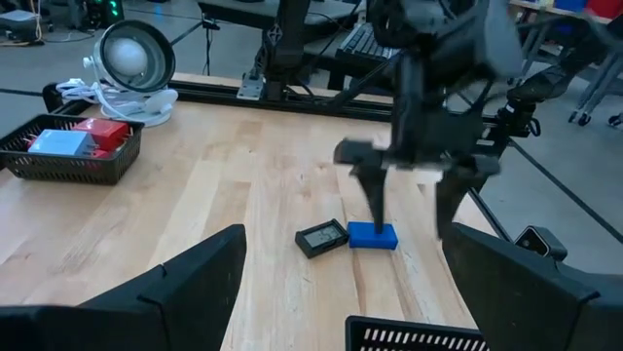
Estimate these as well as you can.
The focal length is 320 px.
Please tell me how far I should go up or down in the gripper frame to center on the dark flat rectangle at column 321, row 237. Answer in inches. down: 5.9 in
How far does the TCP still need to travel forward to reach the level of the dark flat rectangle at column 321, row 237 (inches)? 9.9 in
